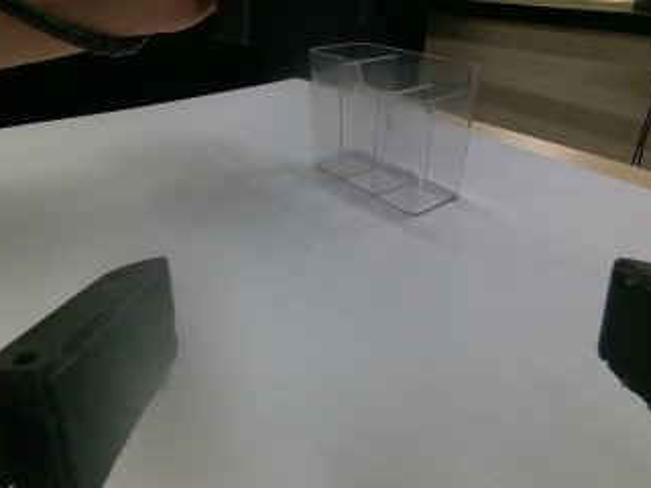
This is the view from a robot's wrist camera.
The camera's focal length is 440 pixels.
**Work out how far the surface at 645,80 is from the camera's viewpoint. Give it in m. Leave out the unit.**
1.223

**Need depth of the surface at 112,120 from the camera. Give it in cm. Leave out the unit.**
52.2

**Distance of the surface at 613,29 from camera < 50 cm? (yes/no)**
no

